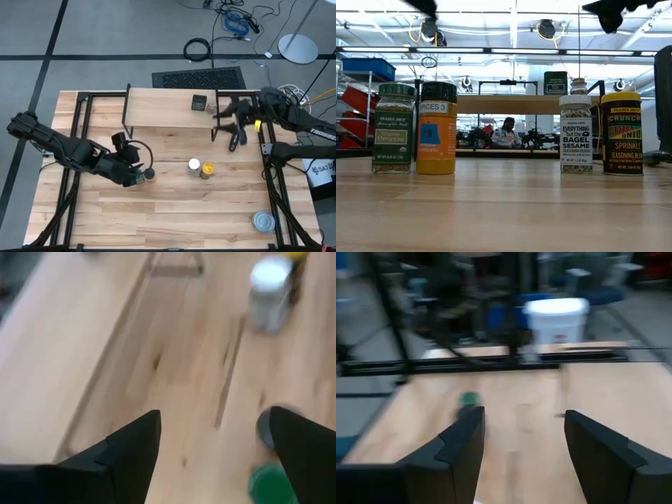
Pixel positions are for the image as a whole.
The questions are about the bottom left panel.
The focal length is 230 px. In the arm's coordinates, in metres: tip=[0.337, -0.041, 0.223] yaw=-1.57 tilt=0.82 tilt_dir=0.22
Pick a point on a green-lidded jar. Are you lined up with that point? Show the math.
Green-lidded jar: at (272, 483)
Where the gripper would land if lowered straight down: (239, 466)
Error right in the picture: about 0.032 m
Error up in the picture: about -0.025 m
Picture right, in the arm's axes = (cos(yaw), sin(yaw)) = (cos(-1.57), sin(-1.57)) = (0.001, -1.000)
Picture up, in the arm's axes = (-sin(yaw), cos(yaw)) = (1.000, 0.001)
Move = error right * picture right + error up * picture up = 0.032 * (0.001, -1.000) + (-0.025) * (1.000, 0.001) = (-0.025, -0.032) m
Target = tip + move = (0.337, -0.041) + (-0.025, -0.032) = (0.312, -0.073) m
Length of the move = sqrt((-0.025)^2 + (-0.032)^2) = 0.041 m
Lined up (within 0.02 m)? 0.041 >= 0.02, so no
